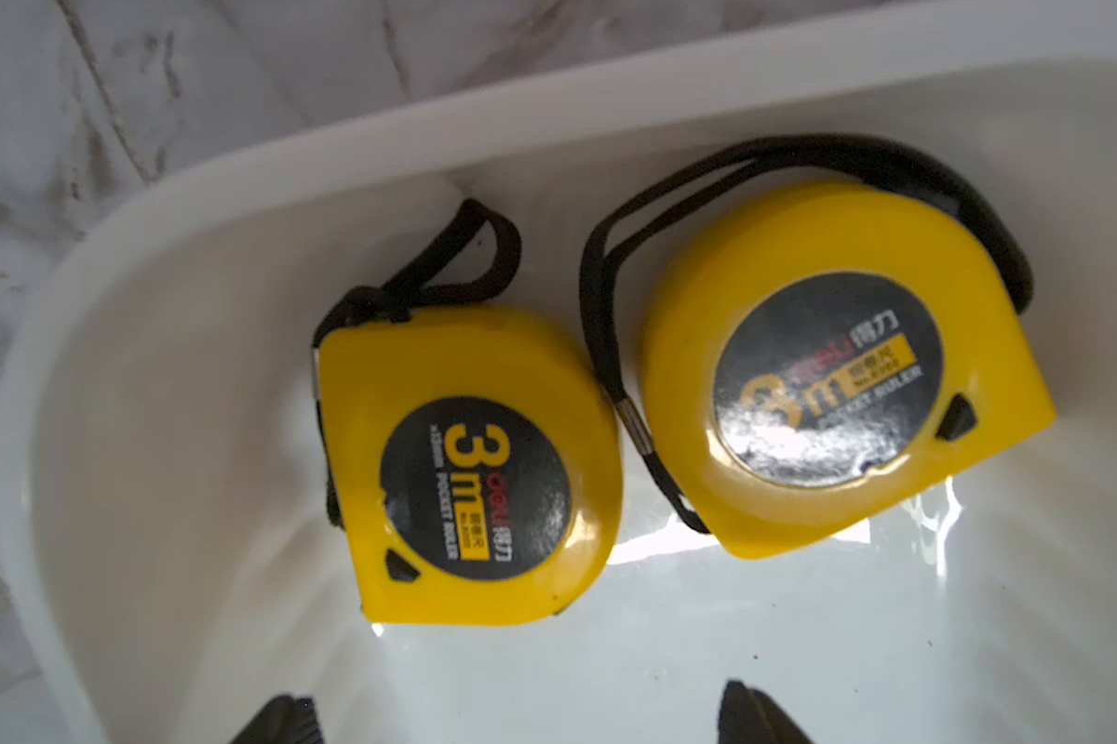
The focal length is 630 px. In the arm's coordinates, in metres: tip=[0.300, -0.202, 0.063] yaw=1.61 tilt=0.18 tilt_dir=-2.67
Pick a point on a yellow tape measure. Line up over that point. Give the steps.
Yellow tape measure: at (466, 414)
Where the gripper would land: (531, 613)
Gap right in the picture ≈ -0.011 m
Gap up in the picture ≈ 0.038 m
Picture right, in the arm's axes = (cos(yaw), sin(yaw)) = (cos(1.61), sin(1.61)) = (-0.039, 0.999)
Picture up, in the arm's axes = (-sin(yaw), cos(yaw)) = (-0.999, -0.039)
Move = gap right × picture right + gap up × picture up = -0.011 × (-0.039, 0.999) + 0.038 × (-0.999, -0.039) = (-0.038, -0.012) m
Goal = tip + move = (0.300, -0.202) + (-0.038, -0.012) = (0.262, -0.214) m
Distance to move = √((-0.038)² + (-0.012)²) = 0.040 m
Lined up before the move (within 0.02 m)? 0.040 ≥ 0.02, so no
